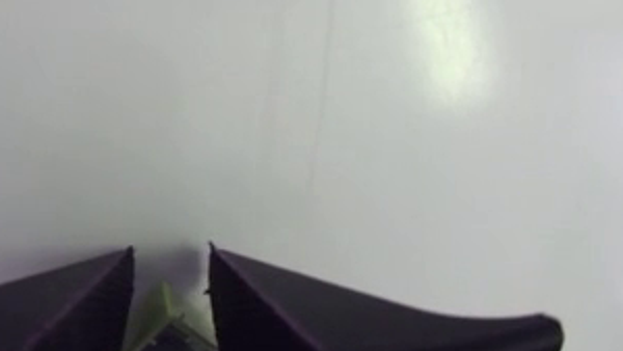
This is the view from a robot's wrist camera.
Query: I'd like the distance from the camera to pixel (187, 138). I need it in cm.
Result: 11.2
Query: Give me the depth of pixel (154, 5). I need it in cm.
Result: 10.4
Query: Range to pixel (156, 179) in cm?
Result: 11.1
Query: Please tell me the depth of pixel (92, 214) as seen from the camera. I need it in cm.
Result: 10.6
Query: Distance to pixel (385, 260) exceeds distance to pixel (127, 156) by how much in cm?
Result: 3.1
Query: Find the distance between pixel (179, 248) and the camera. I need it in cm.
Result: 11.6
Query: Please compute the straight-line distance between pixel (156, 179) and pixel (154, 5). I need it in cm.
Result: 4.3
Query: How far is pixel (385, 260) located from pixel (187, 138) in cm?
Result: 6.8
